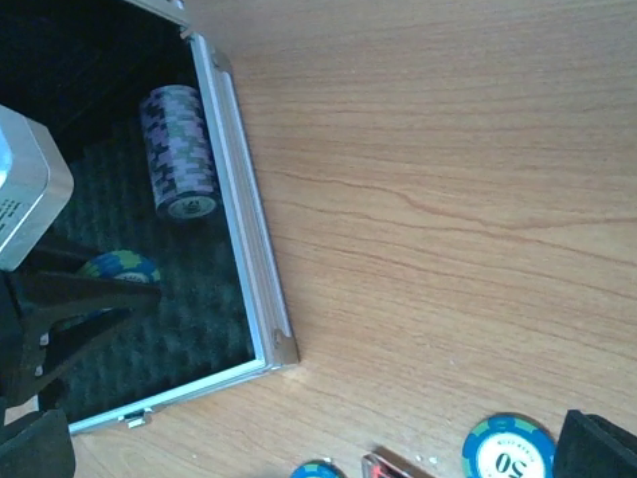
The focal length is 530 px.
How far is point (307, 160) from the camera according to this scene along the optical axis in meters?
0.296

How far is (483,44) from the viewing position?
24.9 centimetres

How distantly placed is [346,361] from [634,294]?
0.131 m

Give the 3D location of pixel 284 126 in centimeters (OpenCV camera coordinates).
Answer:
(-2.0, -6.5, 30.8)

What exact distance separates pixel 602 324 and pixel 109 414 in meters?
0.266

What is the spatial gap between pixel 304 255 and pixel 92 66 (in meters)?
0.190

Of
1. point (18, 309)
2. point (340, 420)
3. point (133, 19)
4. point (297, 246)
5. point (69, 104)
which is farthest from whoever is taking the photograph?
point (69, 104)

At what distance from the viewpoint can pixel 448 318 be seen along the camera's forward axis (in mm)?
239

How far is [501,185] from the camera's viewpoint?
0.771 ft

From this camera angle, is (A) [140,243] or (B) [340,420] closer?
(B) [340,420]

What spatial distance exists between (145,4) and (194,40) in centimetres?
3.6

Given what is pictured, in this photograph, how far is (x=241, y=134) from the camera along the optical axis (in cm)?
31.9

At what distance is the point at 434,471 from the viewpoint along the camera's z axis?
23.2 cm

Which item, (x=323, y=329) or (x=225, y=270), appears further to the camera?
(x=225, y=270)

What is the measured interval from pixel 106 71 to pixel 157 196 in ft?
0.352

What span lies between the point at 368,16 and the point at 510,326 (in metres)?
0.178

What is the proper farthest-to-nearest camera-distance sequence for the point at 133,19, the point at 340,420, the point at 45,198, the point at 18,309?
the point at 133,19
the point at 340,420
the point at 18,309
the point at 45,198

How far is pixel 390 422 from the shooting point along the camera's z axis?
0.809 ft

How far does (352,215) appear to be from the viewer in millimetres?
274

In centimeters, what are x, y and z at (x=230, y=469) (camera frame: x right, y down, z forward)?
(-5.0, 13.1, 29.3)

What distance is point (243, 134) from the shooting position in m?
0.320

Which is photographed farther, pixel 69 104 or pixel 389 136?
pixel 69 104

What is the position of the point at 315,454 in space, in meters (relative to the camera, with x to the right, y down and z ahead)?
(-0.002, 0.110, 0.265)
